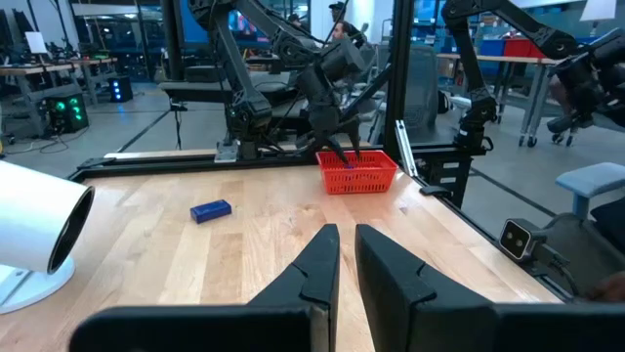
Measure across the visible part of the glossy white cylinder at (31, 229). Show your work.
Real size ~ 10.2 cm
Edge pixels: (20, 268), (48, 175)
Size in the image = sqrt((48 - 20)**2 + (268 - 175)**2) = 97 px
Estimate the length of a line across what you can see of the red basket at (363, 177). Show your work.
Real size ~ 14.0 cm
Edge pixels: (323, 173), (395, 171)
Size in the image = sqrt((395 - 323)**2 + (173 - 171)**2) = 72 px
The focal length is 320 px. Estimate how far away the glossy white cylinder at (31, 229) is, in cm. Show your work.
Depth = focal length * real size / size in the image = 320 * 10.2 / 97 = 33.6 cm
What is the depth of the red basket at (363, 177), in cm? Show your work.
Depth = focal length * real size / size in the image = 320 * 14.0 / 72 = 62.2 cm
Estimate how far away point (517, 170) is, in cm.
272.8
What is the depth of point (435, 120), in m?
2.03
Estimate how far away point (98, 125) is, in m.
3.88
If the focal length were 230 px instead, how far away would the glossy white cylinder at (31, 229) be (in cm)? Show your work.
Depth = focal length * real size / size in the image = 230 * 10.2 / 97 = 24.2 cm
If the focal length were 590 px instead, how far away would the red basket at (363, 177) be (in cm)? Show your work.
Depth = focal length * real size / size in the image = 590 * 14.0 / 72 = 114.7 cm
